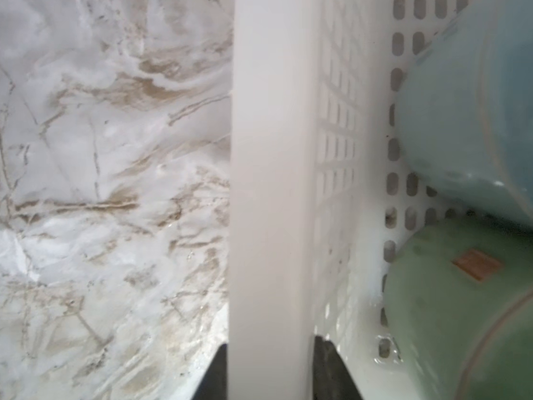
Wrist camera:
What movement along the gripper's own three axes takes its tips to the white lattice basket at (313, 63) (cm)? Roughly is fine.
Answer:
right by 1 cm, up by 8 cm, forward by 1 cm
